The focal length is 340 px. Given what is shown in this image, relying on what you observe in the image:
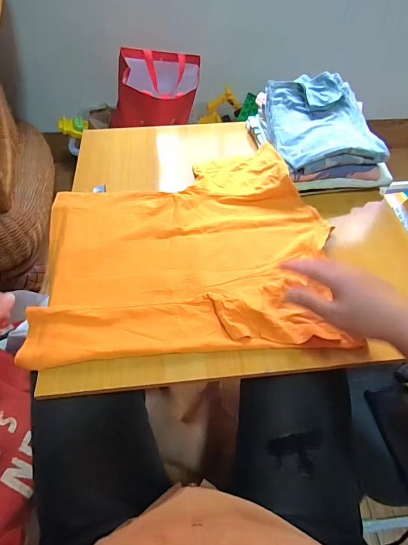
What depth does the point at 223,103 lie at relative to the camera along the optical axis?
1.29m

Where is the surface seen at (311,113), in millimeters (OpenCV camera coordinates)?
(216, -320, 680)

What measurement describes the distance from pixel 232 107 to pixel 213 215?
87.8cm

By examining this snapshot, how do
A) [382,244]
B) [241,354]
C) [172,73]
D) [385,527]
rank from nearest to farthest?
[241,354], [382,244], [385,527], [172,73]

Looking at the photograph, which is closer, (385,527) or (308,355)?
(308,355)

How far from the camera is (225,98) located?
4.164 ft

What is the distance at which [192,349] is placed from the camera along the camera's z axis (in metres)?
0.45

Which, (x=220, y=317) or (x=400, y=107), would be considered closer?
(x=220, y=317)

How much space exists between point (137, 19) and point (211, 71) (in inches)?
12.93

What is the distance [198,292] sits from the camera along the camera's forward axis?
1.653 feet

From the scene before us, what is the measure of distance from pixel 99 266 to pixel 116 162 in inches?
10.95

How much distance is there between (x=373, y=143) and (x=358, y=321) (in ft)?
1.39

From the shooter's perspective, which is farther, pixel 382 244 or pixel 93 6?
pixel 93 6

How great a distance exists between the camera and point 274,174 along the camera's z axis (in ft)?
2.04

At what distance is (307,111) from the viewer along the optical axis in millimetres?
680

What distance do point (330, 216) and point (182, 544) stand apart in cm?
54.4

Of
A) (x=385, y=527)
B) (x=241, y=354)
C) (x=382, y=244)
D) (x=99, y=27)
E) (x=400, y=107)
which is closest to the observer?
(x=241, y=354)

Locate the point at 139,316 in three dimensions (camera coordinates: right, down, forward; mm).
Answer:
(-92, 62, 476)

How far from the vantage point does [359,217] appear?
2.066ft

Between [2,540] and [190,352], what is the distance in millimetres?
380

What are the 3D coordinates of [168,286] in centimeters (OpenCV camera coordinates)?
(-5.4, 2.1, 51.0)

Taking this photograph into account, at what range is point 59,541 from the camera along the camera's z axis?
439mm

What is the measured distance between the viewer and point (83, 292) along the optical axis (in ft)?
1.64
